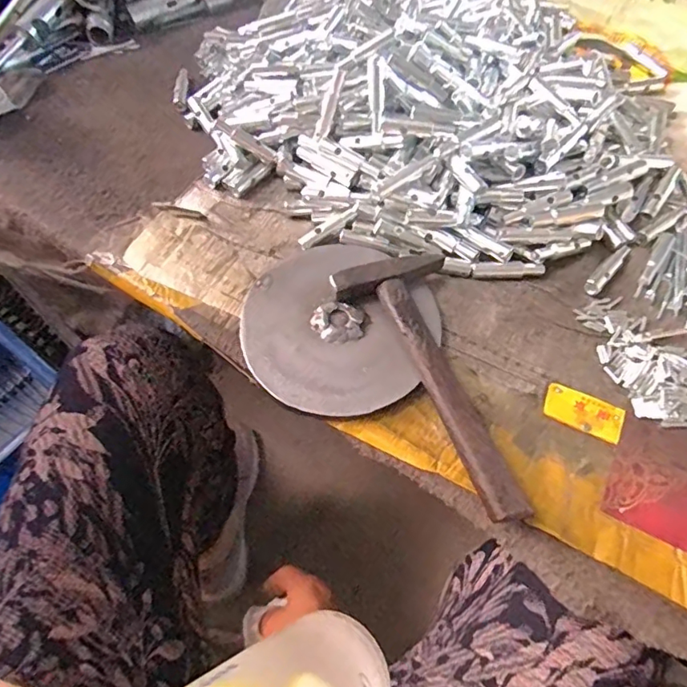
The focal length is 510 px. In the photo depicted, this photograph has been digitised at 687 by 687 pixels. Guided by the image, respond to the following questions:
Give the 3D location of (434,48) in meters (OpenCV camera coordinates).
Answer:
(0.074, -0.239, 0.405)

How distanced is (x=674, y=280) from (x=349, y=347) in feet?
0.788

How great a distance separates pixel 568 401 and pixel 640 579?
0.100 meters

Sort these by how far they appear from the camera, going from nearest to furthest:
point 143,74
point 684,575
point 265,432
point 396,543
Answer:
point 684,575, point 143,74, point 396,543, point 265,432

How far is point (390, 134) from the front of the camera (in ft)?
1.193

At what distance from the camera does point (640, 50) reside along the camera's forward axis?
485mm

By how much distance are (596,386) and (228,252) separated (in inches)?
10.45

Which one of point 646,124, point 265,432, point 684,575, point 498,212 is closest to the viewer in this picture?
point 684,575

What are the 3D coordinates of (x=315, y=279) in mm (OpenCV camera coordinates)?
(-19, -44, 352)

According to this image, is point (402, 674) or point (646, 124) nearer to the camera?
point (402, 674)

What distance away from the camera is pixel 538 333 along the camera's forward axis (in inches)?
13.43

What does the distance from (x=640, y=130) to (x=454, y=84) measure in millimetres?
187

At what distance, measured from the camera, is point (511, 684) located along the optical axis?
0.340 m

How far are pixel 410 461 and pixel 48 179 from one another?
35.8 cm

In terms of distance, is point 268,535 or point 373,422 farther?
point 268,535

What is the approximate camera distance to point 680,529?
27.7 cm

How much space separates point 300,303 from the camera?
0.342m

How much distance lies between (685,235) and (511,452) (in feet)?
0.763

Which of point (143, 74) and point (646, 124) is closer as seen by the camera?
point (646, 124)

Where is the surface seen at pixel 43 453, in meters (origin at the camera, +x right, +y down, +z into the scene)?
(-0.238, 0.087, 0.419)

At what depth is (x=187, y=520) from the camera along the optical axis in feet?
1.537

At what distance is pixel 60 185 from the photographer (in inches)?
16.11

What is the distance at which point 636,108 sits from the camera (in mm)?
441
